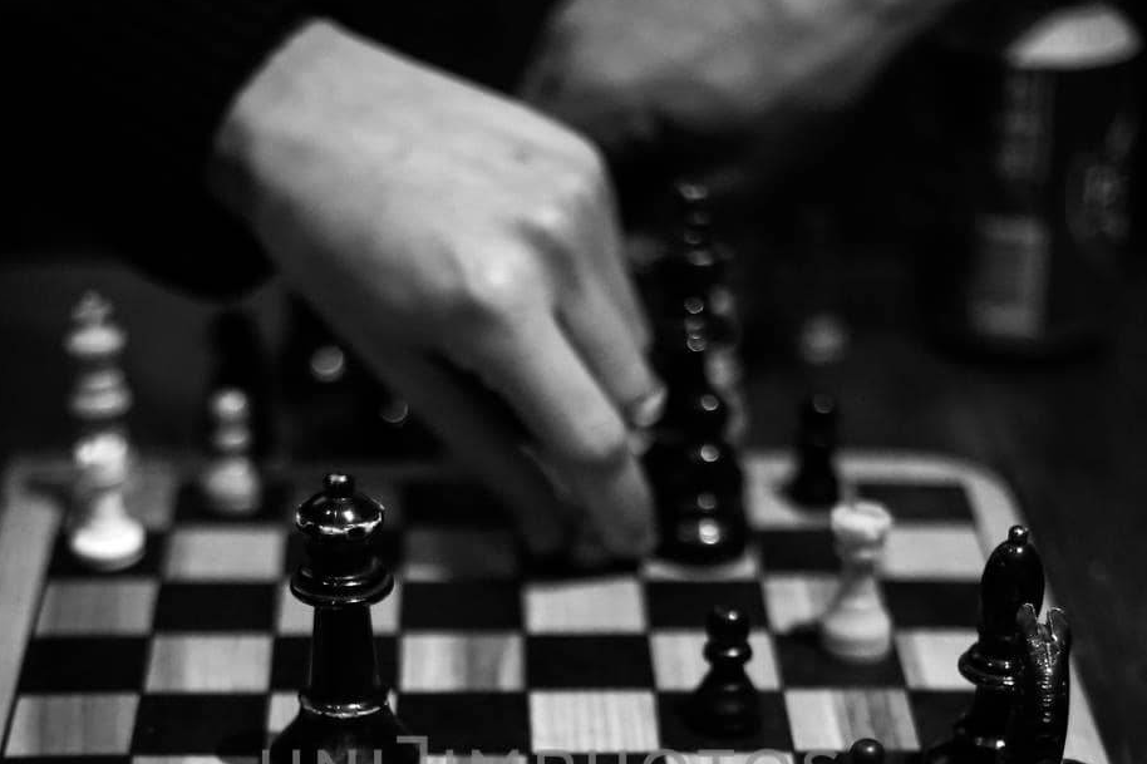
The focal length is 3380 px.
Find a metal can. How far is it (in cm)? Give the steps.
Location: (1034, 180)
Edge pixels: (1005, 353), (1062, 8)
Apparent span = sqrt((1062 - 1005)**2 + (353 - 8)**2) = 350 px
Physical span ~ 11.9 cm
Distance from the camera = focal length * physical span / apparent span = 3380 * 11.9 / 350 = 114.9 cm
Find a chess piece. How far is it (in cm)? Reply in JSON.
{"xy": [343, 661], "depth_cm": 89.4}
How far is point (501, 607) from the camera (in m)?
0.99
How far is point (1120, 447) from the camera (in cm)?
112.6
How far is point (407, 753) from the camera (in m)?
0.90
